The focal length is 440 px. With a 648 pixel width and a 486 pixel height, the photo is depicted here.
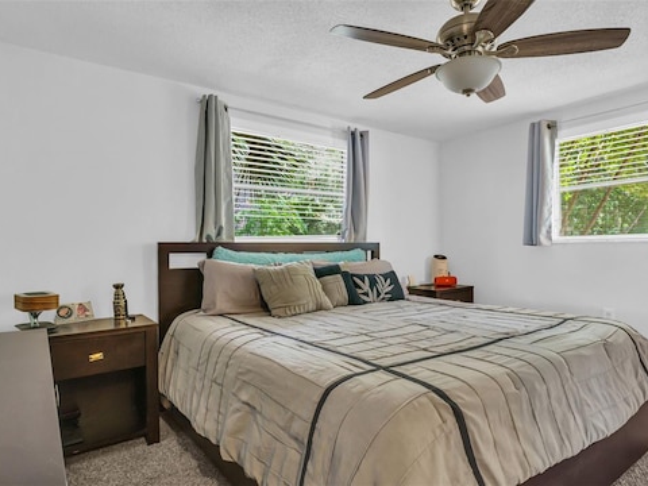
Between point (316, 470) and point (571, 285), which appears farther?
point (571, 285)

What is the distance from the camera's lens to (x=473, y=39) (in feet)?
5.70

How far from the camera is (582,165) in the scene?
142 inches

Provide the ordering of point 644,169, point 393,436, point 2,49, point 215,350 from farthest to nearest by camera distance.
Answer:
point 644,169
point 2,49
point 215,350
point 393,436

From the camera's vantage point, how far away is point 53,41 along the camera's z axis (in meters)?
2.63

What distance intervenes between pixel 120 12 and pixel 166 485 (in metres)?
2.29

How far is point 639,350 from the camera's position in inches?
79.0

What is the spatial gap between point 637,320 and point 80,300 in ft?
13.0

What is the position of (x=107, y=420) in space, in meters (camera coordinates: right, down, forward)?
(-1.21, 1.00, 2.56)

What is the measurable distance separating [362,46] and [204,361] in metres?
1.95

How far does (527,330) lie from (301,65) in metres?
2.10

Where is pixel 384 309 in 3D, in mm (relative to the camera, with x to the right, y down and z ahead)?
(401, 440, 2842)

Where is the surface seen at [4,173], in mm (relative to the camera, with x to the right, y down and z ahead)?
(-1815, -398, 2645)

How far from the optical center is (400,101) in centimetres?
352

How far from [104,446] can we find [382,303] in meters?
1.86

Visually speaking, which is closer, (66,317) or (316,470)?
(316,470)

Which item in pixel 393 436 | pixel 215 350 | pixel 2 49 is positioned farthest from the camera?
pixel 2 49

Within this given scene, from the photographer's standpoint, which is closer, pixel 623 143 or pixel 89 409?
pixel 89 409

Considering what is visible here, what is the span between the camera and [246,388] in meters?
1.78

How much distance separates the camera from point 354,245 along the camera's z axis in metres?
3.98

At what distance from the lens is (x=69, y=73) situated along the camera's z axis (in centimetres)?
284

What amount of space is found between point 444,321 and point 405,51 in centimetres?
162

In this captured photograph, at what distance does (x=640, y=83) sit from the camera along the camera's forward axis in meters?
2.99
